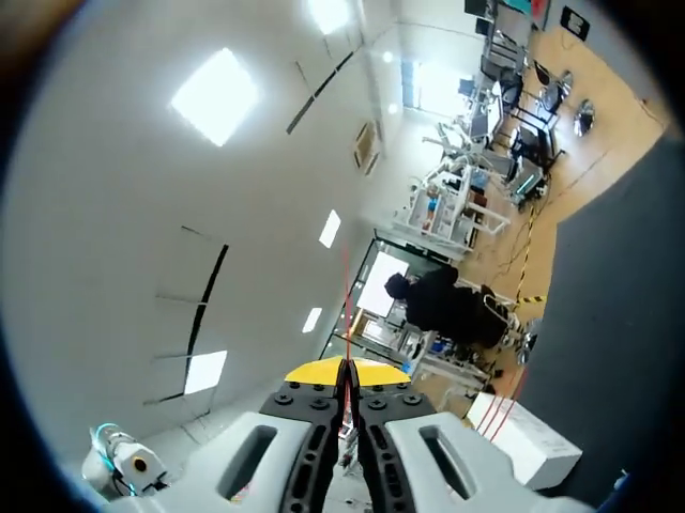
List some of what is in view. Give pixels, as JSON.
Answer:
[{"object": "thin tape", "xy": [348, 333]}]

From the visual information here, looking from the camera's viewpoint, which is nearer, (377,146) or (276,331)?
(276,331)

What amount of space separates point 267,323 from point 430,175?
117.21 inches

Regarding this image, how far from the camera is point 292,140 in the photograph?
2.090 meters

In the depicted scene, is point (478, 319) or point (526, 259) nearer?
point (478, 319)

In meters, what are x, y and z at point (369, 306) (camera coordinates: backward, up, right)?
(-2.277, -0.458, 0.223)

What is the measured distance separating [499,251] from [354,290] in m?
4.276

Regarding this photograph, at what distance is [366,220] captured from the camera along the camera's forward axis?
5065mm

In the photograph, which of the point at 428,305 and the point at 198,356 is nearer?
the point at 428,305

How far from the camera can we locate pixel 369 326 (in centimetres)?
567.3

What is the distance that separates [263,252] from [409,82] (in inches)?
202.72

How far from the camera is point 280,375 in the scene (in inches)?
173.65

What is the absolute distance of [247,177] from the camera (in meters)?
1.769

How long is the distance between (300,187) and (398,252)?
13.622 ft

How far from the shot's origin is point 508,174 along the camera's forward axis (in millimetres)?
1853

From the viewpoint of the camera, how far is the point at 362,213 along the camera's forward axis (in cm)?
505.6

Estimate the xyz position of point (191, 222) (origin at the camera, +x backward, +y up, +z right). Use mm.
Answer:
(-1384, 292, -1182)

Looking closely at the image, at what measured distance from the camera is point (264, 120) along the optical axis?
5.283 ft
